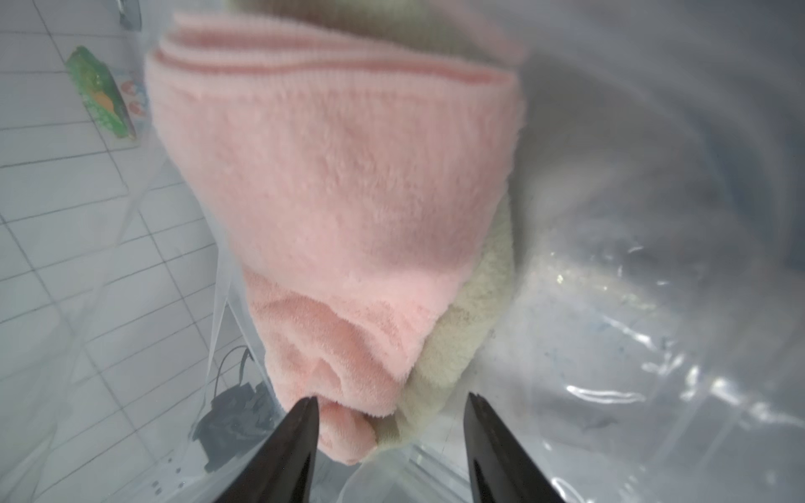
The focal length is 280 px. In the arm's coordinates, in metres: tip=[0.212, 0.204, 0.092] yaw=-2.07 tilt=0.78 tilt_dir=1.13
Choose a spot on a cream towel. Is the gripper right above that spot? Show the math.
Cream towel: pixel (472, 322)
Going straight down, the gripper lands at: (476, 329)
Gap right in the picture ≈ -0.002 m
Gap up in the picture ≈ 0.004 m
Picture right, in the arm's axes = (cos(yaw), sin(yaw)) = (cos(-2.07), sin(-2.07)) = (-0.479, -0.878)
Picture up, in the arm's axes = (-sin(yaw), cos(yaw)) = (0.878, -0.479)
Move = gap right · picture right + gap up · picture up = -0.002 · (-0.479, -0.878) + 0.004 · (0.878, -0.479) = (0.004, 0.000) m
New position = tip + move = (0.212, 0.204) + (0.004, 0.000) = (0.216, 0.204) m
Distance to move = √(0.004² + 0.000²) = 0.004 m
Lined up (within 0.02 m)? 0.004 < 0.02, so yes
